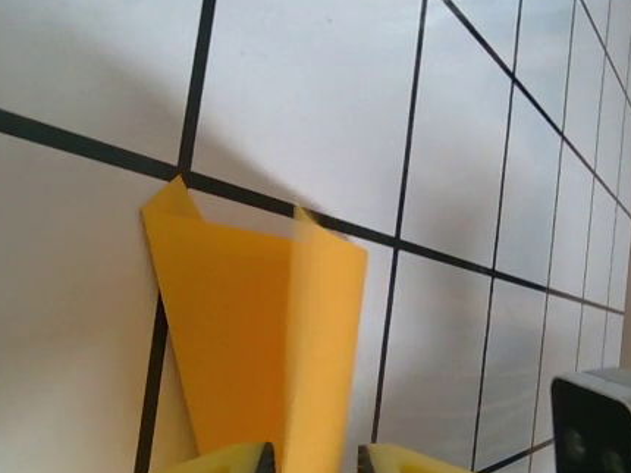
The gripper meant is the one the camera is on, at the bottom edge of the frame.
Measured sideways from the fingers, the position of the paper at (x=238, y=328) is 19 mm left.
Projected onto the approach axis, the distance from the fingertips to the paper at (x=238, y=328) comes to 51 mm.
